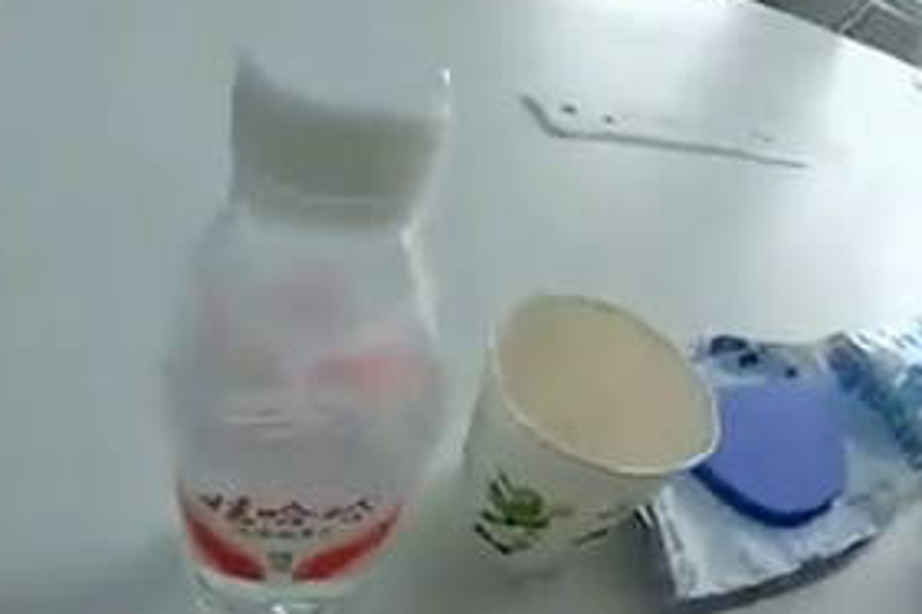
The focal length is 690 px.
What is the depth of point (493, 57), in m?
0.53
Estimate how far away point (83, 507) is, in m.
0.22
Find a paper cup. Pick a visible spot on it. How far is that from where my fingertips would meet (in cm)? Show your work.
Where the fingertips would meet: at (353, 608), depth: about 12.4 cm
Paper cup: at (595, 412), depth: about 21.8 cm
Ahead = object depth - fingertip depth = 21.8 - 12.4 = 9.4 cm
Right of the fingertips: about 7.8 cm
Down from the fingertips: about -2.8 cm
Total distance = sqrt(ahead^2 + right^2 + down^2) = sqrt(9.4^2 + 7.8^2 + (-2.8)^2) = 12.5 cm
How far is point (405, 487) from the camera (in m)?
0.14
